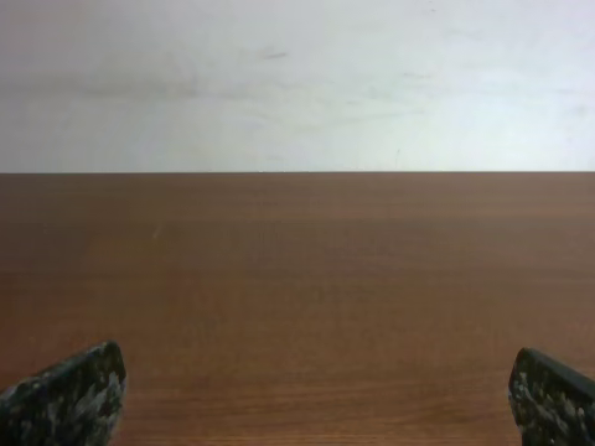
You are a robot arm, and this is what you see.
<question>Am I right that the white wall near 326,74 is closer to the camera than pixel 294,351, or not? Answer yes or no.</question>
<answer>No.</answer>
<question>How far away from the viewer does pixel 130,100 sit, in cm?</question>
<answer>58.9</answer>
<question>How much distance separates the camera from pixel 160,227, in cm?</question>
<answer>49.4</answer>
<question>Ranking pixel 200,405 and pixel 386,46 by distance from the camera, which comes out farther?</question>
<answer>pixel 386,46</answer>
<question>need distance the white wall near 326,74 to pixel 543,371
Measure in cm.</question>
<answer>53.3</answer>
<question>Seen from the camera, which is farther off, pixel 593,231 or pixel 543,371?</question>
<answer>pixel 593,231</answer>
